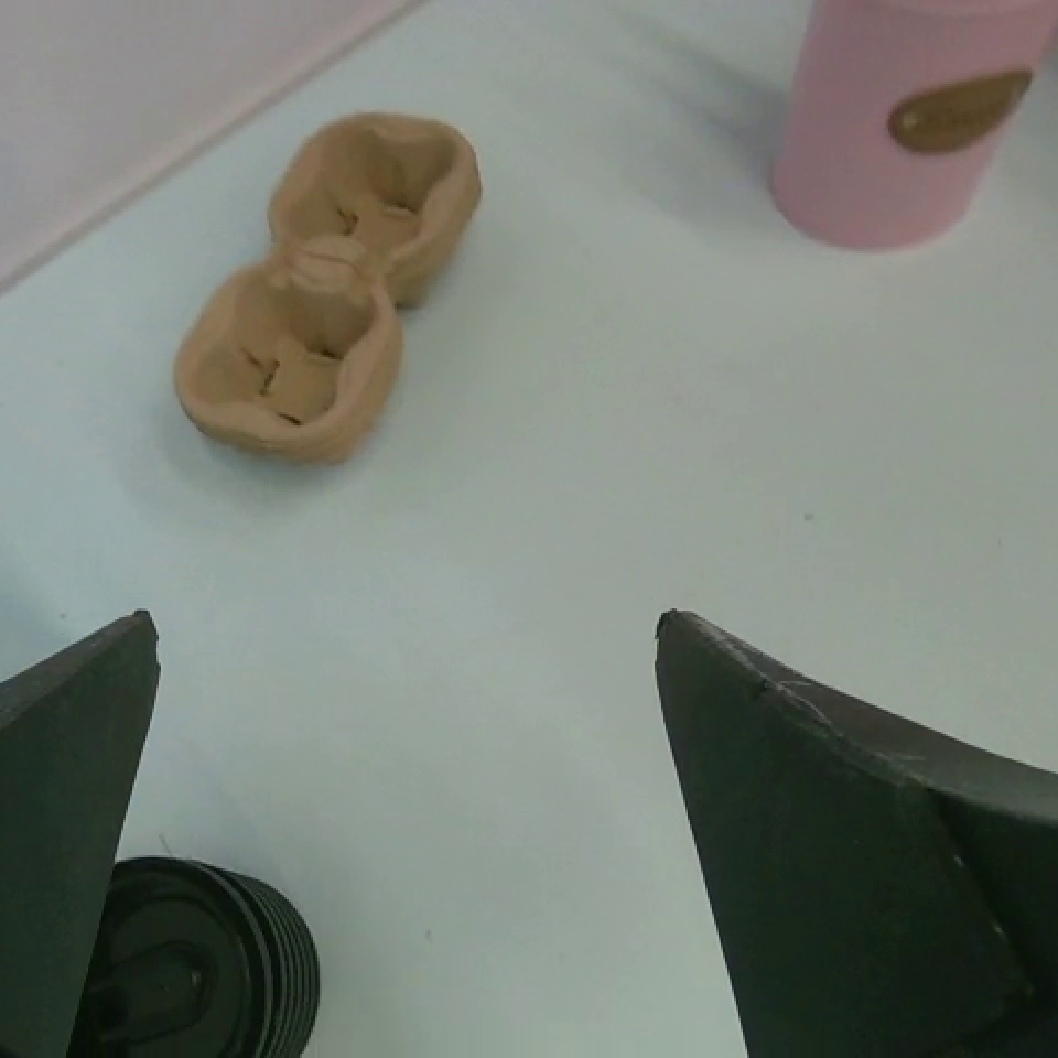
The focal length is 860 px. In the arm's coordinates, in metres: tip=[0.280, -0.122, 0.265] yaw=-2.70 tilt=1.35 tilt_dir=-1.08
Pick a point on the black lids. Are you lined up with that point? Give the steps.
Black lids: at (197, 995)
Where the gripper would land if lowered straight down: (531, 834)
Error right in the image ≈ -0.115 m
Error up in the image ≈ -0.060 m
Image right, in the arm's axes = (cos(yaw), sin(yaw)) = (cos(-2.70), sin(-2.70)) = (-0.904, -0.427)
Image up, in the arm's axes = (-sin(yaw), cos(yaw)) = (0.427, -0.904)
Move = error right × image right + error up × image up = -0.115 × (-0.904, -0.427) + (-0.060) × (0.427, -0.904) = (0.078, 0.103) m
New position = tip + move = (0.280, -0.122) + (0.078, 0.103) = (0.358, -0.019) m
Distance to move = √(0.078² + 0.103²) = 0.129 m
Lined up (within 0.02 m)? 0.129 ≥ 0.02, so no
